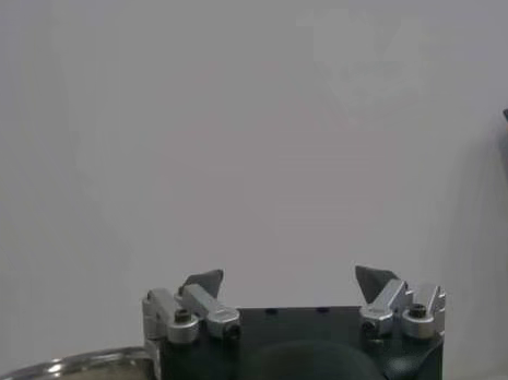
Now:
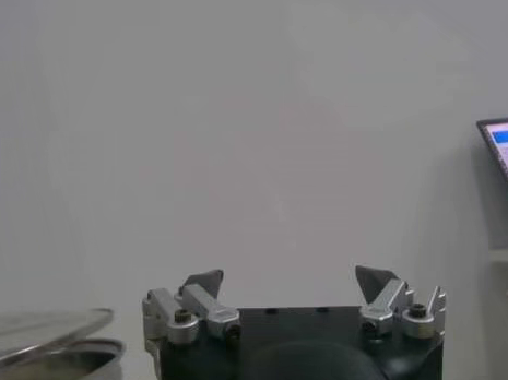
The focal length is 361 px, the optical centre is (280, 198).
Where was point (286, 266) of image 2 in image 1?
[314, 265]
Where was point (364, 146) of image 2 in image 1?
[387, 142]
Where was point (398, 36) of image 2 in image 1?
[417, 27]
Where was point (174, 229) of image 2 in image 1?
[204, 233]
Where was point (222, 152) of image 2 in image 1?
[246, 155]
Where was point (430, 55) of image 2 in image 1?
[452, 44]
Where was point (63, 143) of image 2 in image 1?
[95, 155]
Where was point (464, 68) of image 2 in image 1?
[488, 55]
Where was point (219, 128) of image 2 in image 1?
[242, 132]
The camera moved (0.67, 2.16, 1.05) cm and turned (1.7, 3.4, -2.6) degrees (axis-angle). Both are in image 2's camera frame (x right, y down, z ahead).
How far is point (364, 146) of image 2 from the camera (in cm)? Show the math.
Match in image 1: (387, 142)
Lens distortion: small
With the camera's turn undone = (387, 142) rotated by (-1.7, -3.4, 2.6) degrees = (366, 158)
Disparity in y = 158 - 146 = 12 px
Pixels from centre = 158 - 198 = -40 px
Depth = (focal length * move down - pixels from centre * move ahead) / disparity = (361 * 2.16 - (-40) * 1.05) / 12 = (779.76 - (-42)) / 12 = 821.76 / 12 = 68.5 cm
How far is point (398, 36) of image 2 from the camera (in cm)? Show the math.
Match in image 1: (417, 27)
Lens distortion: small
With the camera's turn undone = (417, 27) rotated by (-1.7, -3.4, 2.6) degrees = (398, 49)
Disparity in y = 49 - 36 = 13 px
Pixels from centre = 49 - 198 = -149 px
Depth = (focal length * move down - pixels from centre * move ahead) / disparity = (361 * 2.16 - (-149) * 1.05) / 13 = (779.76 - (-156.45)) / 13 = 936.21 / 13 = 72.0 cm
